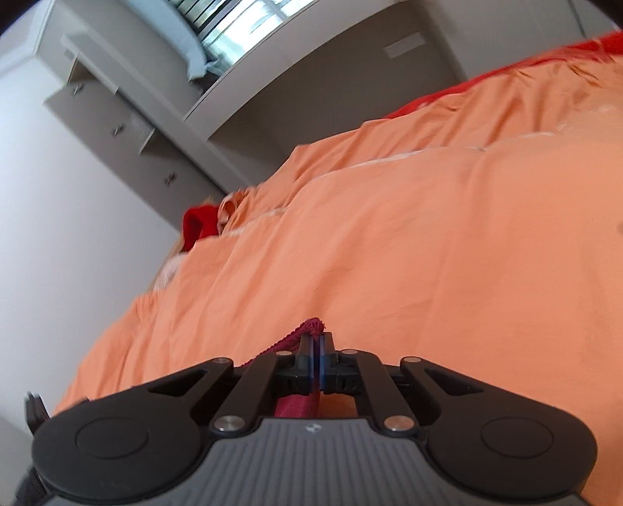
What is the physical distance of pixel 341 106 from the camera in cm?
171.6

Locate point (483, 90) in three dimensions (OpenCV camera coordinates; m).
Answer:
(0.417, -0.439, 0.522)

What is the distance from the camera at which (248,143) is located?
180.0 centimetres

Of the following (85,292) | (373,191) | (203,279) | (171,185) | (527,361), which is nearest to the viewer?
(527,361)

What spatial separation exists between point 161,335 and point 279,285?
37.6cm

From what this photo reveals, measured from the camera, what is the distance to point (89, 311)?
4.189ft

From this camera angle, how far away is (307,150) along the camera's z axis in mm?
877

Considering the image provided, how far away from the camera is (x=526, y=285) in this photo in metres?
0.152

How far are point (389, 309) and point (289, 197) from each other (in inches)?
26.01

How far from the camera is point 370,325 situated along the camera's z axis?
0.228m

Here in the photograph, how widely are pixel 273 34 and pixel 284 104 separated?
77.8 centimetres

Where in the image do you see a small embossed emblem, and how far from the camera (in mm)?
(312, 427), 57 mm

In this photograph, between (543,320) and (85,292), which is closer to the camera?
(543,320)

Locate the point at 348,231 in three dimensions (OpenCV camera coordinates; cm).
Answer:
(3.7, -4.0, 31.1)

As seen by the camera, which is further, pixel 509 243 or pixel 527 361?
pixel 509 243

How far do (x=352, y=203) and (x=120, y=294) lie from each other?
5.498ft

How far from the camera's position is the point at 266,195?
3.042 feet

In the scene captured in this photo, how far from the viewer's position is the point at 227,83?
1.226m
